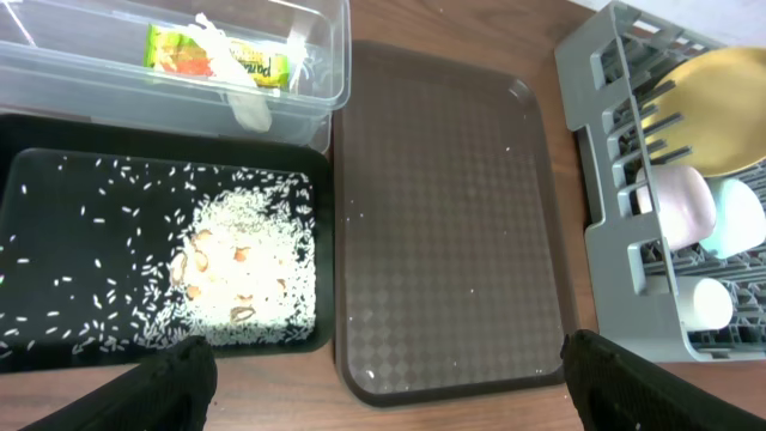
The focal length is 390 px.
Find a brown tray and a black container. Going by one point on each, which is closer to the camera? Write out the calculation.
Brown tray: pixel (456, 304), depth ≈ 42.4 cm
Black container: pixel (30, 133), depth ≈ 30.7 cm
Depths: 30.7 < 42.4
Answer: black container
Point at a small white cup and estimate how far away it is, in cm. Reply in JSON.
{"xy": [703, 301], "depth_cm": 42.9}
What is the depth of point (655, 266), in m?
0.45
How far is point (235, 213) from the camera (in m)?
0.36
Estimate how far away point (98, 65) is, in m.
0.27
